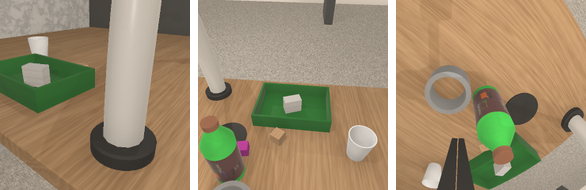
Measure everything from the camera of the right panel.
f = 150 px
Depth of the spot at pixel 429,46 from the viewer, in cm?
About 28.2 cm from the camera.
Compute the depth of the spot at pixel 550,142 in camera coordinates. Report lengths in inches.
Approximately 19.8 in.
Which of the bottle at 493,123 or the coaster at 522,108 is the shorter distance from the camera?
the bottle
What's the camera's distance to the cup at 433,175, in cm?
Roughly 39.7 cm from the viewpoint.
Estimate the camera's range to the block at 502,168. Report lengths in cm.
Somewhere near 43.8 cm.
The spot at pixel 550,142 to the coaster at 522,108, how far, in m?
I'd say 0.224 m.
